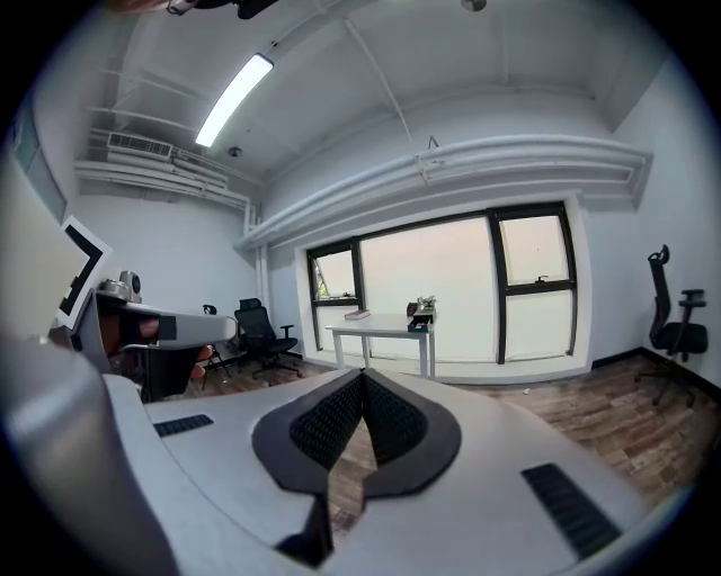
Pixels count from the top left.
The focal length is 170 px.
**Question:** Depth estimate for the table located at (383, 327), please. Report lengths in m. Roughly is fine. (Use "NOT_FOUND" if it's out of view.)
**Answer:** Estimated at 1.2 metres.

